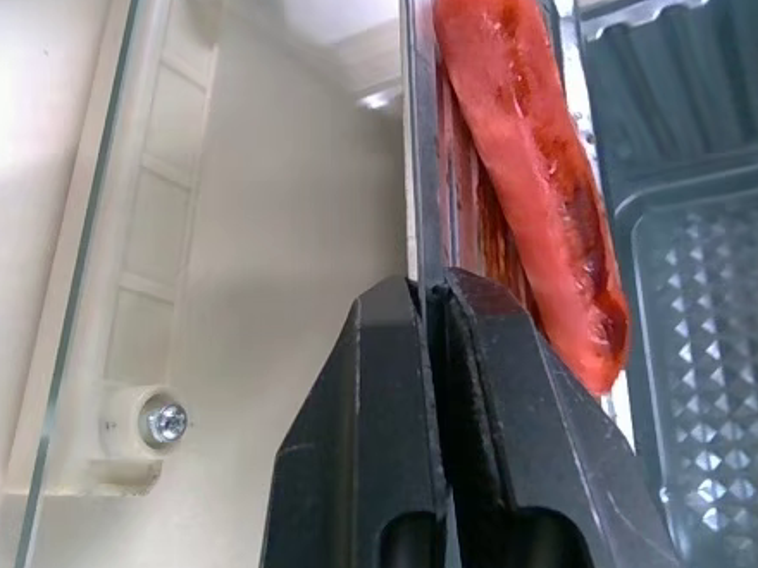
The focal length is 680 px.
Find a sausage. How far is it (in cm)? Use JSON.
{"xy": [491, 33], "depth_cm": 11.0}
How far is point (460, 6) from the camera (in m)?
0.11
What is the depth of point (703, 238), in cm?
34.9
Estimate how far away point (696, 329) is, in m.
0.34
